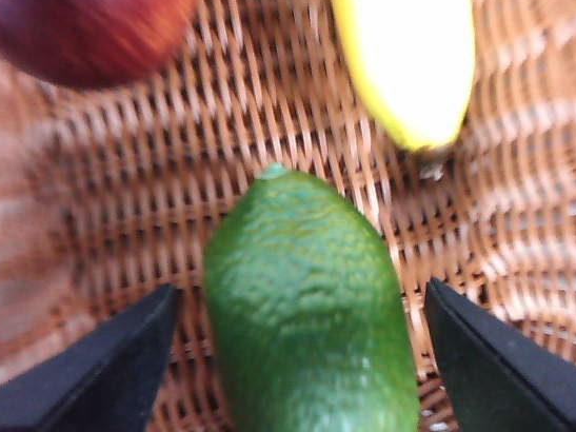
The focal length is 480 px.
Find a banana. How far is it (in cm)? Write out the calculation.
Position in the image: (400, 21)
Opposite edges: (343, 46), (473, 22)
Size in pixels = sqrt((473 - 343)^2 + (46 - 22)^2) = 132 px
True size: about 3.8 cm
Distance = focal length * true size / size in pixels = 480 * 3.8 / 132 = 13.8 cm
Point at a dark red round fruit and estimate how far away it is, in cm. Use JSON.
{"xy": [75, 0], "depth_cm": 10.9}
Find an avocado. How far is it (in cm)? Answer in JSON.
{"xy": [305, 317], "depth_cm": 10.3}
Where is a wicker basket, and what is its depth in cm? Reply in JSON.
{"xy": [548, 191], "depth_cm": 13.7}
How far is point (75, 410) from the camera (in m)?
0.078
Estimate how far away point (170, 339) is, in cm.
11.7
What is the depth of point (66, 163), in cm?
15.7
